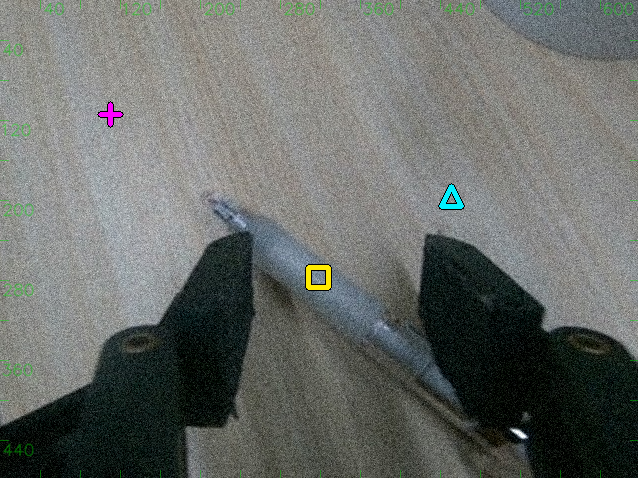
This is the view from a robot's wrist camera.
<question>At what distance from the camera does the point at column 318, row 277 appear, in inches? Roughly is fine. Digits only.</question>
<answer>4</answer>
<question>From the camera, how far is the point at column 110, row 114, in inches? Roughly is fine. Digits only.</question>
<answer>5</answer>
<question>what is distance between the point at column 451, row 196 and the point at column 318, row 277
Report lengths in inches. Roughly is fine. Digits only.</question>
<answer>2</answer>
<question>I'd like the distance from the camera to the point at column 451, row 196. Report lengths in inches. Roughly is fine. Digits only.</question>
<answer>5</answer>
